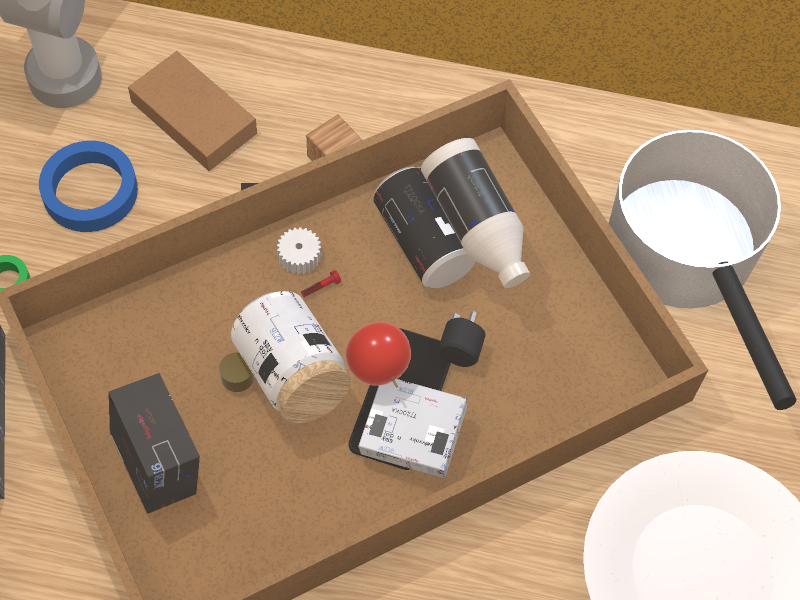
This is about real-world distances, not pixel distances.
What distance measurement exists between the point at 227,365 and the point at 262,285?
0.371 ft

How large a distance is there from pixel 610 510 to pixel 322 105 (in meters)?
0.58

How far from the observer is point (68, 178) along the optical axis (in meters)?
1.58

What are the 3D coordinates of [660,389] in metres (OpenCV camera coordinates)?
(0.258, 0.089, 1.394)

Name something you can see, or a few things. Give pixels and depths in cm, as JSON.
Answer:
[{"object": "gear", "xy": [299, 250], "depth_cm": 151.5}, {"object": "box", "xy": [193, 110], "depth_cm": 158.8}]

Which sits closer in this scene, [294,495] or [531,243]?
[294,495]

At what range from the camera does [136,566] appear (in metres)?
1.37

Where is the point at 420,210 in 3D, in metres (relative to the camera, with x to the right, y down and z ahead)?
(0.022, -0.095, 1.491)

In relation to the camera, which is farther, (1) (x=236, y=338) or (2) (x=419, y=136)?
(2) (x=419, y=136)

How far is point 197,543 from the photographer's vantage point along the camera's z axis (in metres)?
1.38

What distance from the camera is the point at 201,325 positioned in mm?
1493

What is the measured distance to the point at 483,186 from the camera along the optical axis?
1.45 meters

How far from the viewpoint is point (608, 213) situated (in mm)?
1577

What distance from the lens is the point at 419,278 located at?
152.7cm

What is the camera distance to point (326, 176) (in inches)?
60.15

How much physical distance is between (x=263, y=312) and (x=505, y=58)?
1.760ft

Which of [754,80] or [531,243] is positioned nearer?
[531,243]

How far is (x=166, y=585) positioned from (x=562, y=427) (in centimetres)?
42.8
